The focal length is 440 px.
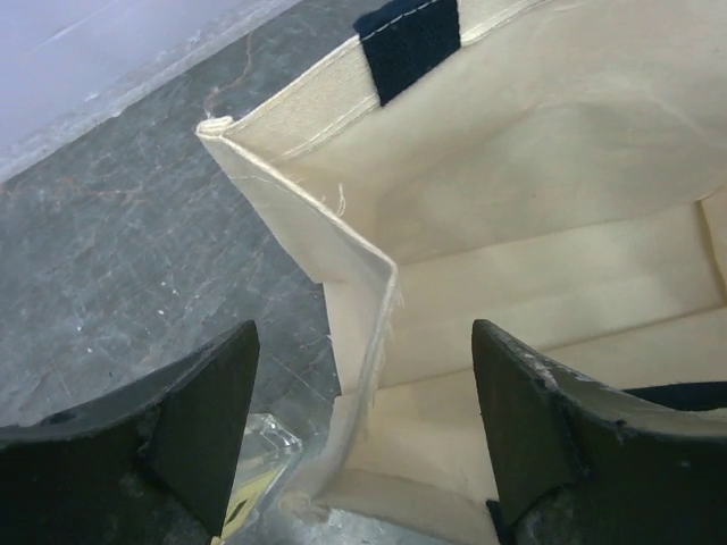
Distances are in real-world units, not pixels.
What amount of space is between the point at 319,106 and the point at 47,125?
1.399ft

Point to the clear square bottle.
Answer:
(259,470)

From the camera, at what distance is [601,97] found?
0.764 ft

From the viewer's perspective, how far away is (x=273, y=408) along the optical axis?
36.1 cm

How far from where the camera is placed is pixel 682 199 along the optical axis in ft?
1.17

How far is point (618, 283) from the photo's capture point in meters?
0.36

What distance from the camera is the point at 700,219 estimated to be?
0.36 m

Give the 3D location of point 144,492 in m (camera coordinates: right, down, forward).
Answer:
(-0.038, 0.037, 0.073)

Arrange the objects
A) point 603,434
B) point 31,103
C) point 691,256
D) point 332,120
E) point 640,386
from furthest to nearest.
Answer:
point 31,103, point 691,256, point 640,386, point 332,120, point 603,434

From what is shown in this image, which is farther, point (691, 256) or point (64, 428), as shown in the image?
point (691, 256)

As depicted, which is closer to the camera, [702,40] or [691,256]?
[702,40]

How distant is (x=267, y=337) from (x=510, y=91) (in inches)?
10.56

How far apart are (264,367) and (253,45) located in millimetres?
334

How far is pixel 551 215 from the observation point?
1.156 feet

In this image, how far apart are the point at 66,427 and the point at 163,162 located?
42.4 cm

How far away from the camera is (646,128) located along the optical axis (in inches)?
10.00

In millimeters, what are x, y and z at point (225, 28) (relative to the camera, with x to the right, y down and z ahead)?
(-153, -256, 462)

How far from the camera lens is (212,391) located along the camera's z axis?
0.10m
